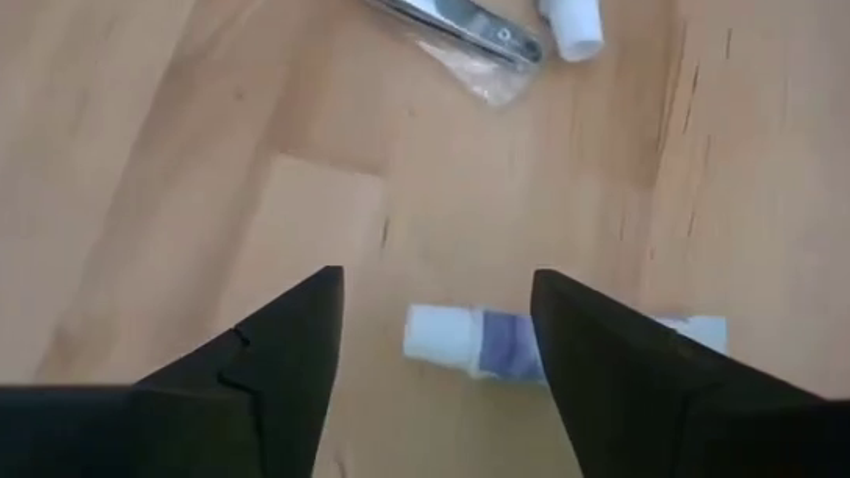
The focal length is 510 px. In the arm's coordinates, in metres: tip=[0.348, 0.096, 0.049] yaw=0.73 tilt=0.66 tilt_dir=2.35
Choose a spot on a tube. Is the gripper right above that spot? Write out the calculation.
Tube: at (507, 344)
Spot straight below the gripper: (441, 304)
Error right in the picture ≈ 0.018 m
Error up in the picture ≈ -0.011 m
Picture right, in the arm's axes = (cos(yaw), sin(yaw)) = (cos(0.73), sin(0.73)) = (0.745, 0.667)
Picture up, in the arm's axes = (-sin(yaw), cos(yaw)) = (-0.667, 0.745)
Move = error right * picture right + error up * picture up = 0.018 * (0.745, 0.667) + (-0.011) * (-0.667, 0.745) = (0.021, 0.004) m
New position = tip + move = (0.348, 0.096) + (0.021, 0.004) = (0.369, 0.100) m
Distance to move = sqrt(0.021^2 + 0.004^2) = 0.021 m
Lined up (within 0.02 m)? 0.021 >= 0.02, so no
